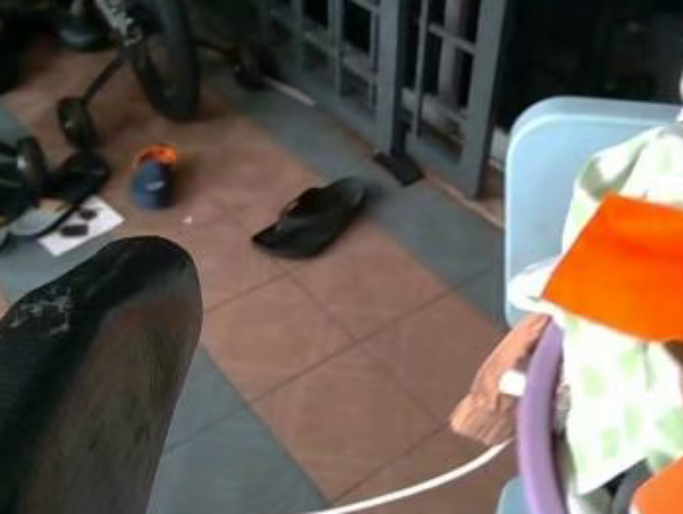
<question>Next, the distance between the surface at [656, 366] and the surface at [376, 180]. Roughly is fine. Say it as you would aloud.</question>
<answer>one hundred fifteen centimetres</answer>
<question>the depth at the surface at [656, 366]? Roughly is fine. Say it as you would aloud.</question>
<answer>twenty-nine centimetres</answer>
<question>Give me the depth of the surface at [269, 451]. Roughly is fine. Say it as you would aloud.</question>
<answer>one hundred four centimetres</answer>
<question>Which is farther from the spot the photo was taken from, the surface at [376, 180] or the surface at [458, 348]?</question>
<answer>the surface at [376, 180]</answer>
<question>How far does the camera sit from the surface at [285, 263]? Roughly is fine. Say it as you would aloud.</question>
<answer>one hundred twenty-eight centimetres</answer>
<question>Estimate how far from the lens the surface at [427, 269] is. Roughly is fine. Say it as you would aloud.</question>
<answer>one hundred twenty-six centimetres</answer>
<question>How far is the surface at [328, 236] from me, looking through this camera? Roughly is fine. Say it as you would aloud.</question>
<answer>one hundred thirty centimetres</answer>
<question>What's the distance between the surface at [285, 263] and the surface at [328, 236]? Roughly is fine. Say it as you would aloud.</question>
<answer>eight centimetres</answer>
